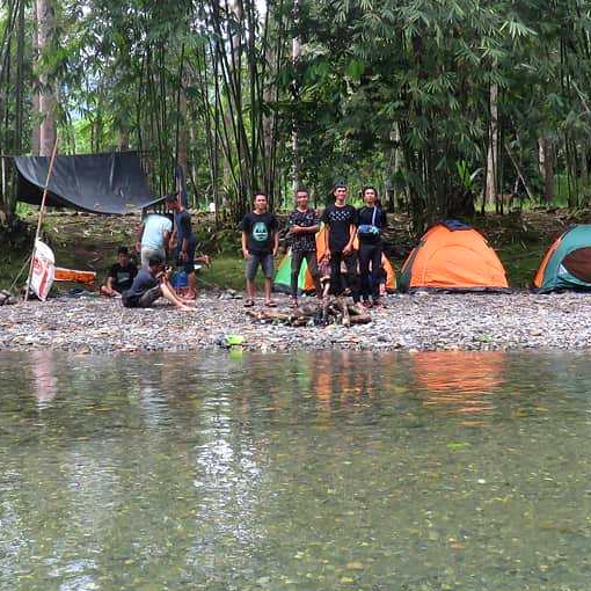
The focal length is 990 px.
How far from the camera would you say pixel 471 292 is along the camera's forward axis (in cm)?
1372

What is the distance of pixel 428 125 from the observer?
14.0 metres

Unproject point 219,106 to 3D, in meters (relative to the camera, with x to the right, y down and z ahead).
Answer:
(-1.28, -3.18, 16.54)

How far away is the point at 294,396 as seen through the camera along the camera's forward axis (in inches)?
255

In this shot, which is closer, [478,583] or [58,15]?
[478,583]

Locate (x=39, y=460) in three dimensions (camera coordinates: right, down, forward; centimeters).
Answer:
(-121, 78, 472)

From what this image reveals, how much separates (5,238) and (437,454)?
11.4 m

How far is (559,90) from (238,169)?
5.36m

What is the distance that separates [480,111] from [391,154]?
7.11 ft

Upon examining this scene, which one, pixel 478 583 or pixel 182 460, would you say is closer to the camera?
pixel 478 583

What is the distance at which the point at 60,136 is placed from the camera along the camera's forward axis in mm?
20942

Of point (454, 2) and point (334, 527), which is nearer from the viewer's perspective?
point (334, 527)

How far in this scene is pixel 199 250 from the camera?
16.1 m

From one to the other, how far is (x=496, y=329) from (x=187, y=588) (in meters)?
7.19

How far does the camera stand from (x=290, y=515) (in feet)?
12.5

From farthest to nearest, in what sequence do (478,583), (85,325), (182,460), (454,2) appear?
(454,2)
(85,325)
(182,460)
(478,583)

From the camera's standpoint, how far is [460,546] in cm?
341

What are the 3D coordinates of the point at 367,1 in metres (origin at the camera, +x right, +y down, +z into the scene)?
(0.96, -3.89, 13.05)

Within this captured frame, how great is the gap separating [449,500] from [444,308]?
25.9 ft

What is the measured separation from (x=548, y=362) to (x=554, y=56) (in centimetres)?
822

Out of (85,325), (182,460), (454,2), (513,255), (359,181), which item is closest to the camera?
(182,460)

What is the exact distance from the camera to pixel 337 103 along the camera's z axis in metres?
14.7

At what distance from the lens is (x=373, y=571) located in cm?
320
